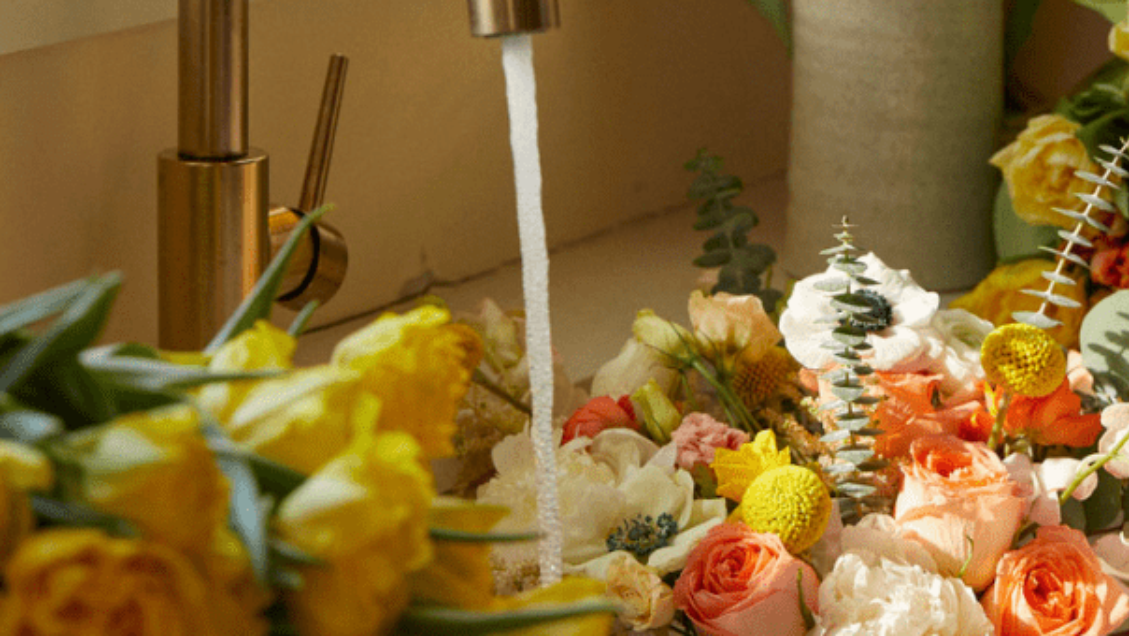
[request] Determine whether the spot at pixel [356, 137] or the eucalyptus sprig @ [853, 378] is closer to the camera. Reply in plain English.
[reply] Comparing how far the spot at pixel [356, 137] and the eucalyptus sprig @ [853, 378] are from the camera, the nearer is the eucalyptus sprig @ [853, 378].
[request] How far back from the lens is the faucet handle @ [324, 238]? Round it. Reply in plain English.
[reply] The faucet handle @ [324, 238] sits 117 cm from the camera.
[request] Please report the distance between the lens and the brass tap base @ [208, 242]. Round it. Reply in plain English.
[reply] The range from the camera to the brass tap base @ [208, 242] is 108 cm.
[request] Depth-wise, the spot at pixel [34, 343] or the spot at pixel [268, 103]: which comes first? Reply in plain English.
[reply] Between the spot at pixel [34, 343] and the spot at pixel [268, 103], the lens is nearest to the spot at pixel [34, 343].
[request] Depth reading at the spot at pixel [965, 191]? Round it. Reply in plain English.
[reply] The spot at pixel [965, 191] sits 139 cm from the camera.
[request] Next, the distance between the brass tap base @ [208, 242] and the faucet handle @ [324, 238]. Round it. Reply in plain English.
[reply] The vector from the brass tap base @ [208, 242] to the faucet handle @ [324, 238] has a length of 9 cm.
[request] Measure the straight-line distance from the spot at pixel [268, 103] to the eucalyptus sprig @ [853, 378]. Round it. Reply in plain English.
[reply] Measured in 3D, the distance from the spot at pixel [268, 103] to the eucalyptus sprig @ [853, 378] is 42 cm.
